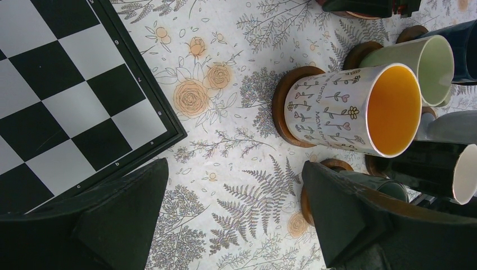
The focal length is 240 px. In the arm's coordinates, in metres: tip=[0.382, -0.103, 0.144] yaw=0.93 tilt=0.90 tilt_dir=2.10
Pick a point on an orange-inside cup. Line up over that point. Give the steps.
Orange-inside cup: at (393, 115)
Spot straight below the gripper: (184, 147)
Gap right in the picture ≈ 0.197 m
Gap up in the picture ≈ 0.036 m
Picture right, in the arm's axes = (cos(yaw), sin(yaw)) = (cos(0.93), sin(0.93)) = (0.598, 0.802)
Picture up, in the arm's axes = (-sin(yaw), cos(yaw)) = (-0.802, 0.598)
Move = gap right × picture right + gap up × picture up = 0.197 × (0.598, 0.802) + 0.036 × (-0.802, 0.598) = (0.089, 0.180) m
Target = tip + move = (0.382, -0.103) + (0.089, 0.180) = (0.471, 0.077) m
Distance to move = √(0.089² + 0.180²) = 0.201 m
Already lined up (within 0.02 m)? 0.201 ≥ 0.02, so no
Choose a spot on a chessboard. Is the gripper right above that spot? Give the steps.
Chessboard: at (90, 122)
Spot straight below the gripper: (184, 147)
Gap right in the picture ≈ -0.087 m
Gap up in the picture ≈ 0.028 m
Picture right, in the arm's axes = (cos(yaw), sin(yaw)) = (cos(0.93), sin(0.93)) = (0.598, 0.802)
Picture up, in the arm's axes = (-sin(yaw), cos(yaw)) = (-0.802, 0.598)
Move = gap right × picture right + gap up × picture up = -0.087 × (0.598, 0.802) + 0.028 × (-0.802, 0.598) = (-0.074, -0.053) m
Target = tip + move = (0.382, -0.103) + (-0.074, -0.053) = (0.308, -0.156) m
Distance to move = √((-0.074)² + (-0.053)²) = 0.091 m
Lined up (within 0.02 m)? 0.091 ≥ 0.02, so no
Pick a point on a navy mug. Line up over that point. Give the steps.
Navy mug: at (459, 34)
Spot straight below the gripper: (184, 147)
Gap right in the picture ≈ 0.374 m
Gap up in the picture ≈ 0.156 m
Picture right, in the arm's axes = (cos(yaw), sin(yaw)) = (cos(0.93), sin(0.93)) = (0.598, 0.802)
Picture up, in the arm's axes = (-sin(yaw), cos(yaw)) = (-0.802, 0.598)
Move = gap right × picture right + gap up × picture up = 0.374 × (0.598, 0.802) + 0.156 × (-0.802, 0.598) = (0.099, 0.393) m
Target = tip + move = (0.382, -0.103) + (0.099, 0.393) = (0.481, 0.290) m
Distance to move = √(0.099² + 0.393²) = 0.405 m
Already lined up (within 0.02 m)? 0.405 ≥ 0.02, so no
